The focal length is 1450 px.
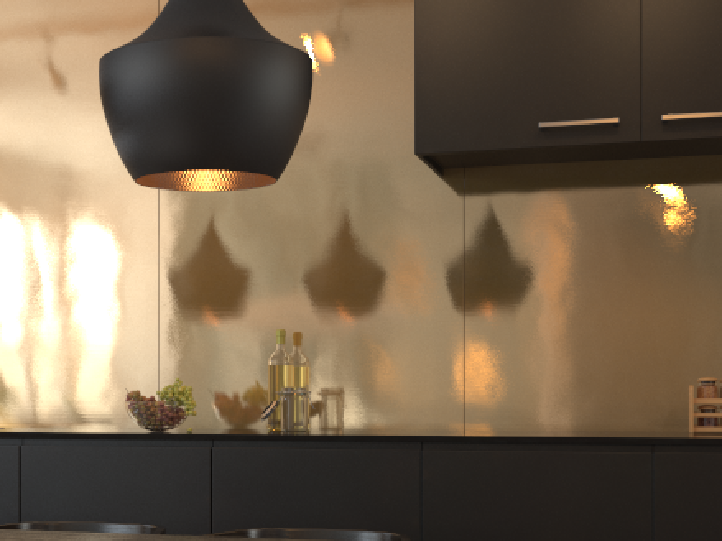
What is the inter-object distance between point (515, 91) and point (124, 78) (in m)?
1.99

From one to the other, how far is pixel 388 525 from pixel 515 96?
4.33 feet

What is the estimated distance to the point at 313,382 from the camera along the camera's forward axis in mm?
4975

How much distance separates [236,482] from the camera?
4278 millimetres

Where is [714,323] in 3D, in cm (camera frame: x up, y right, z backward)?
(-17, 110, -473)

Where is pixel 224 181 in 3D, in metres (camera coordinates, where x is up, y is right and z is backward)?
(0.18, -0.28, -2.95)

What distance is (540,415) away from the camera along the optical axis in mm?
4813

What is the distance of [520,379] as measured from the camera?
4.83m

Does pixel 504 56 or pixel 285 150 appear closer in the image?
pixel 285 150

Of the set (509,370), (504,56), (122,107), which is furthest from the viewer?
(509,370)

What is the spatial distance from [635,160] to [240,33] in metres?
2.41

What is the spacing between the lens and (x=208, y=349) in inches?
199

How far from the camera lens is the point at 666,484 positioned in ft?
13.2

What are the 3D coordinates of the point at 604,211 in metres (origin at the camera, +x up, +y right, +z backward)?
(0.18, 0.77, -4.83)

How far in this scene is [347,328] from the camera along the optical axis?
4.97 meters

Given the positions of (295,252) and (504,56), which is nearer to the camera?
(504,56)

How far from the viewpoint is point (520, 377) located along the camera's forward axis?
4835mm

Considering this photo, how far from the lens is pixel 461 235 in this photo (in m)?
4.92

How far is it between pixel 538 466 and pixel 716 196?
3.88ft

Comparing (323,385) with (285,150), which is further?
(323,385)

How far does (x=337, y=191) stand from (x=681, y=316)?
3.91ft

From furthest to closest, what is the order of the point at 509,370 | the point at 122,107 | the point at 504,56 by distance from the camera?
the point at 509,370 > the point at 504,56 > the point at 122,107

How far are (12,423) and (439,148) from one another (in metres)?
1.90
